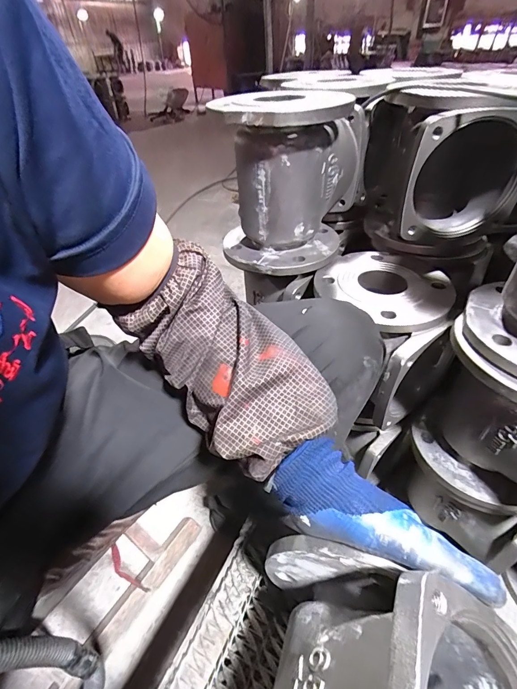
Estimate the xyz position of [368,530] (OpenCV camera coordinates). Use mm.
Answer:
(71, 119, 226)

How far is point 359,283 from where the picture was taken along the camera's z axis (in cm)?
47.7

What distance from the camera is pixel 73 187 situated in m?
0.187

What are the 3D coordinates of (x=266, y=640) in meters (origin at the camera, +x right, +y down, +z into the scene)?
(0.008, 0.297, 0.353)

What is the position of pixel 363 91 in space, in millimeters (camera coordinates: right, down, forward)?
(141, -340, 471)

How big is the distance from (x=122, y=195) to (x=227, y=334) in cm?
12.8

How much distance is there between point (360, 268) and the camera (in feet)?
1.648

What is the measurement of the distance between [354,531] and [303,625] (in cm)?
9.1

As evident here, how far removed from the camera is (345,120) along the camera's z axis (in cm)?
47.8

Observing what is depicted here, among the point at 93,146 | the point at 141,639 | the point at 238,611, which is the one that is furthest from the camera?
the point at 141,639

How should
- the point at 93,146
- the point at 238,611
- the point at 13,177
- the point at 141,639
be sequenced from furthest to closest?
1. the point at 141,639
2. the point at 238,611
3. the point at 93,146
4. the point at 13,177

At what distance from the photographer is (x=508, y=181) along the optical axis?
0.462m

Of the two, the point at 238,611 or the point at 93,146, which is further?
the point at 238,611

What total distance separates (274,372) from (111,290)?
0.445 feet

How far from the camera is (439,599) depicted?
0.195m

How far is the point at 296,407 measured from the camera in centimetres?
26.7

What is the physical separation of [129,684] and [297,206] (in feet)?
2.258

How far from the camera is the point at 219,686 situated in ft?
1.078

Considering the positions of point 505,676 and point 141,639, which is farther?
point 141,639

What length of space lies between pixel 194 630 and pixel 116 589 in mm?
277

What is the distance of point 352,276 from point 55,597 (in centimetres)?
51.2

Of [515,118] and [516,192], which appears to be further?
[516,192]

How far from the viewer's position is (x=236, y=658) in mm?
343
